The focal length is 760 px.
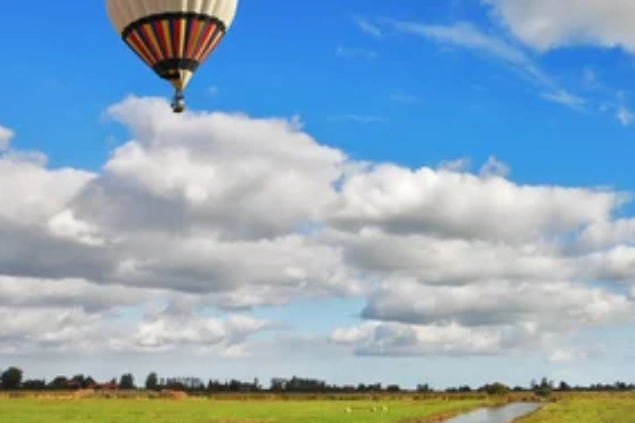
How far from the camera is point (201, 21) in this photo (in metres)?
31.9

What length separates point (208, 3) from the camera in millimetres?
31746

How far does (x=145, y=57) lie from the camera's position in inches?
1318

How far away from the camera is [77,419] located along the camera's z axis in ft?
272

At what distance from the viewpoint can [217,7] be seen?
106ft

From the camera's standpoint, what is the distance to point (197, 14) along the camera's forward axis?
31.7m

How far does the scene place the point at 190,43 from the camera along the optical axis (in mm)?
32413
